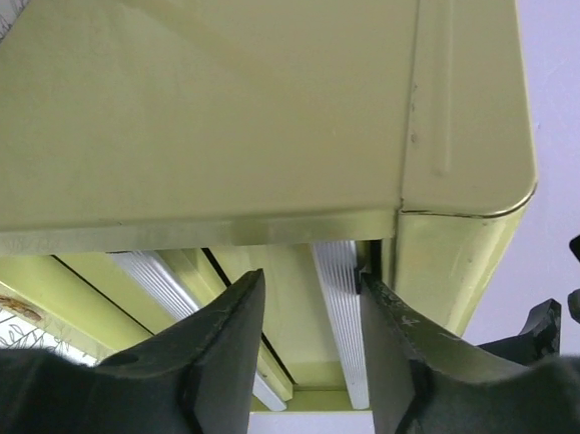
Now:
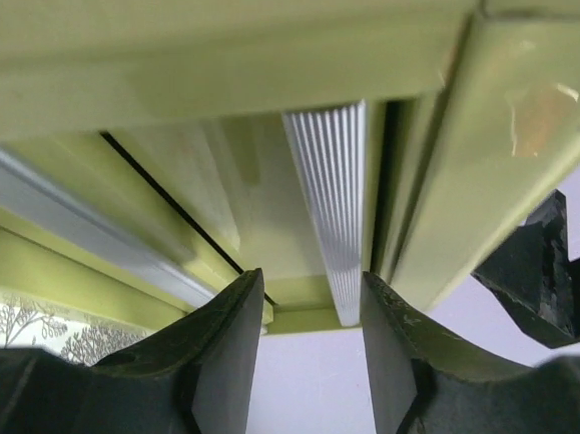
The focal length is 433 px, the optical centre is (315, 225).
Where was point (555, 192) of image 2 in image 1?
[549, 302]
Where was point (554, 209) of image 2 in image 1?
[548, 318]
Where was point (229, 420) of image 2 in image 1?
on the gripper
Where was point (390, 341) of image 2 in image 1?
on the gripper
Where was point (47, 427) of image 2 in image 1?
on the gripper
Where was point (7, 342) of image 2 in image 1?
hidden
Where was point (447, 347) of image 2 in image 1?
on the gripper
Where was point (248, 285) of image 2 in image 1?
on the gripper
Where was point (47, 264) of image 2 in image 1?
hidden
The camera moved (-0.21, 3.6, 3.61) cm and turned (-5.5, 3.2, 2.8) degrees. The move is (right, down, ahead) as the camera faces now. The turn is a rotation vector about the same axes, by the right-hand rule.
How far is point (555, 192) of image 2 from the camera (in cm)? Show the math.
Match in image 1: (549, 302)
Lens distortion: small
Without the rotation = (549, 302) rotated by (5.5, -3.2, -2.8) degrees = (519, 248)
Disparity in y = 248 - 192 = 56 px
Pixels from centre = 248 - 225 = 23 px
Depth = (focal length * move down - pixels from centre * move ahead) / disparity = (433 * 3.6 - 23 * 3.61) / 56 = (1558.8 - 83.03) / 56 = 1475.77 / 56 = 26.4 cm
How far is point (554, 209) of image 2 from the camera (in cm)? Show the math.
Match in image 1: (548, 318)
Lens distortion: small
Without the rotation = (548, 318) rotated by (5.5, -3.2, -2.8) degrees = (518, 263)
Disparity in y = 263 - 209 = 54 px
Pixels from centre = 263 - 225 = 38 px
Depth = (focal length * move down - pixels from centre * move ahead) / disparity = (433 * 3.6 - 38 * 3.61) / 54 = (1558.8 - 137.18) / 54 = 1421.62 / 54 = 26.3 cm
